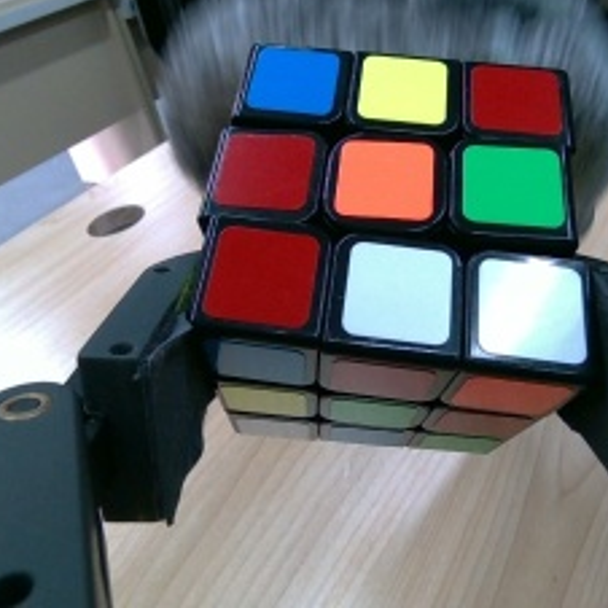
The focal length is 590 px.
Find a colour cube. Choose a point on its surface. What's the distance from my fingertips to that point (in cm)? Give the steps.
Where the fingertips would meet: pixel (369, 323), depth ≈ 11.4 cm
Colour cube: pixel (388, 313), depth ≈ 8.2 cm
Forward = object depth - fingertip depth = 8.2 - 11.4 = -3.2 cm
Right of the fingertips ≈ 0.0 cm
Down from the fingertips ≈ -0.4 cm
Total distance = sqrt(forward^2 + right^2 + down^2) = sqrt((-3.2)^2 + 0.0^2 + (-0.4)^2) = 3.2 cm
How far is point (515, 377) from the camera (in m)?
0.080
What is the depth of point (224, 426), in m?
0.279
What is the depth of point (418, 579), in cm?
20.3
